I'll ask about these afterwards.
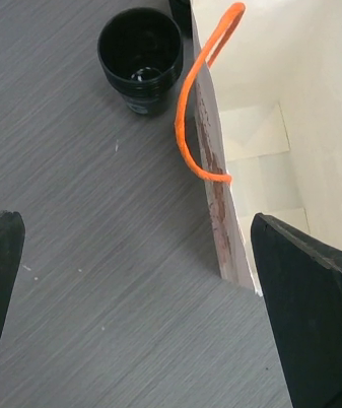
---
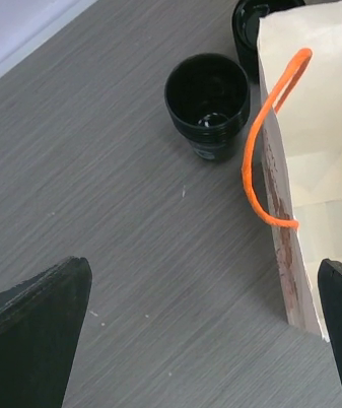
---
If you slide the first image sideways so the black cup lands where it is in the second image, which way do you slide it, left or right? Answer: Right.
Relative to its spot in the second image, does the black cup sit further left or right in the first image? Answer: Left.
